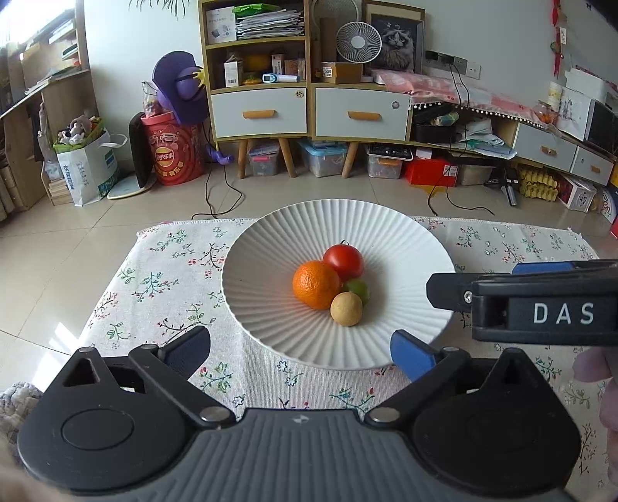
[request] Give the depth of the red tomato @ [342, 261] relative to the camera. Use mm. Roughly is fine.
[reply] 257
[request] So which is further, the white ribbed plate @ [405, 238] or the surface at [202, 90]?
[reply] surface at [202, 90]
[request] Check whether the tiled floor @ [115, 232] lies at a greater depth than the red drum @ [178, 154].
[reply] no
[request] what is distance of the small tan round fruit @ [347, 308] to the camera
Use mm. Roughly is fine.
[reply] 220
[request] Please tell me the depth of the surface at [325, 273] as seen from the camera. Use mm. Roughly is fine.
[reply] 235
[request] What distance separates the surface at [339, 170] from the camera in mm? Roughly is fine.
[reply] 1162
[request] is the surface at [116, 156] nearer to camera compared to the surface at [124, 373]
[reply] no
